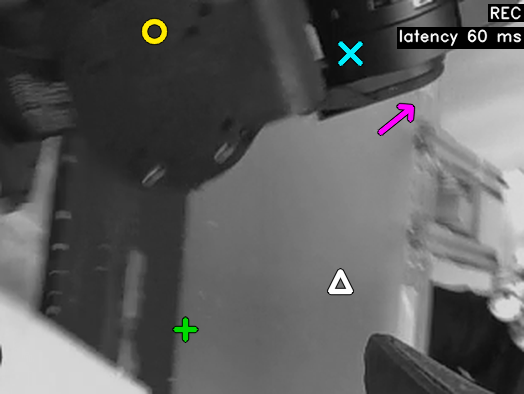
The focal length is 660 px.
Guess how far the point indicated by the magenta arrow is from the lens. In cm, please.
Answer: I'd estimate 84.2 centimeters.
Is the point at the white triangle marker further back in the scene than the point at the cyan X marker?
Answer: yes
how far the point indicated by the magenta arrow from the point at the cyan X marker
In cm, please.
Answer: Roughly 60.8 centimeters.
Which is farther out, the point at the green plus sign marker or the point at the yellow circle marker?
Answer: The point at the green plus sign marker is further.
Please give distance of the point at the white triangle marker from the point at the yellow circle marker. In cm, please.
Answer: They're about 54.5 centimeters apart.
